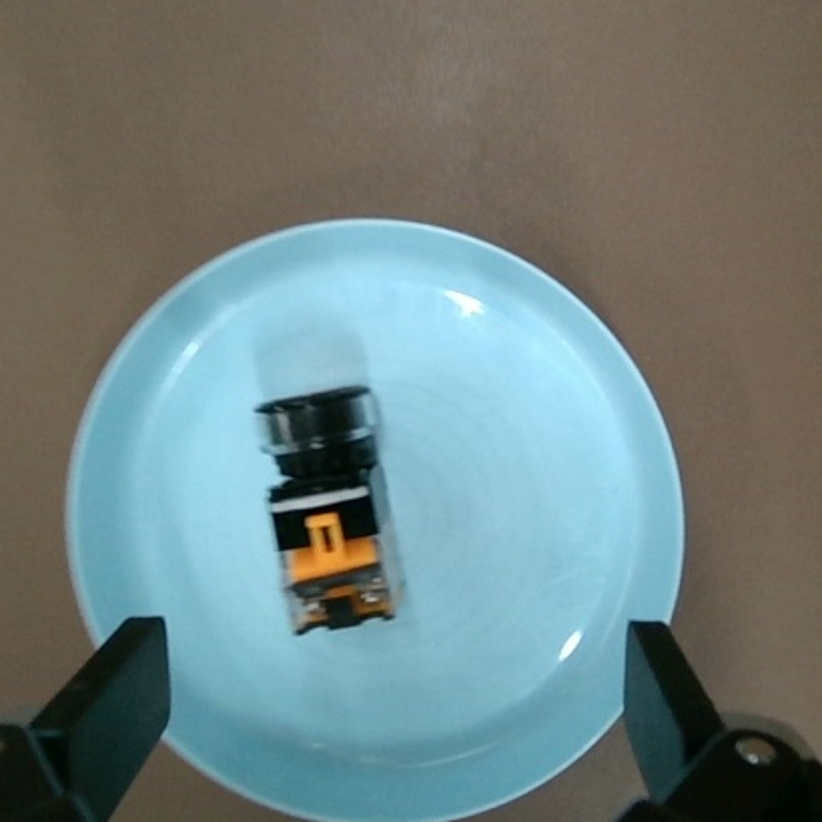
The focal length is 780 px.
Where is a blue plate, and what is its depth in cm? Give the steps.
Position in the image: (526, 446)
Endpoints: (198, 272), (558, 771)
Span in the image = √((558 - 198)² + (771 - 272)²) = 615 px
Real span ≈ 18.7 cm
Distance = focal length · real span / span in the image = 780 · 18.7 / 615 = 23.7 cm
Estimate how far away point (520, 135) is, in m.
0.241
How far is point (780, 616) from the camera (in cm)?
24.8
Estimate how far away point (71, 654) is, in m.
0.261
